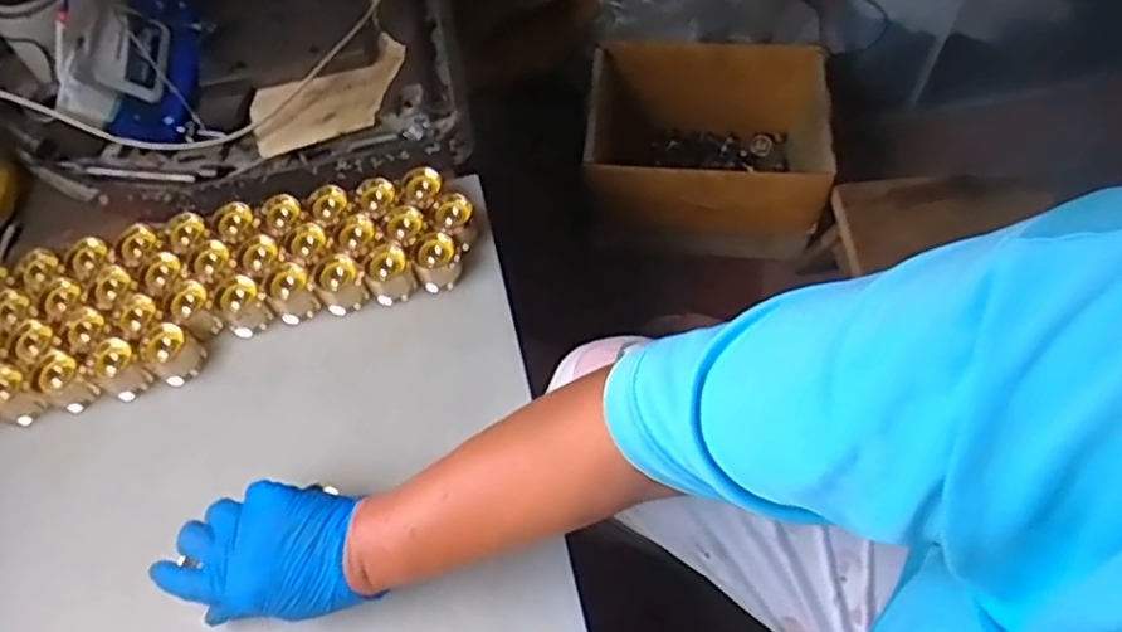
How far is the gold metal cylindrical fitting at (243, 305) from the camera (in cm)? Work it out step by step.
Opposite edges: (227, 278), (256, 333)
Real span ~ 5.3 cm
Span in pixels = sqrt((256 - 227)**2 + (333 - 278)**2) = 62 px
Focal length ~ 780 px
Distance from the camera = focal length * real span / span in pixels = 780 * 5.3 / 62 = 66.7 cm
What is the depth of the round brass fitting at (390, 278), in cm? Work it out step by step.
Opposite edges: (378, 245), (398, 302)
Real span ~ 5.2 cm
Span in pixels = sqrt((398 - 378)**2 + (302 - 245)**2) = 60 px
Distance from the camera = focal length * real span / span in pixels = 780 * 5.2 / 60 = 67.6 cm
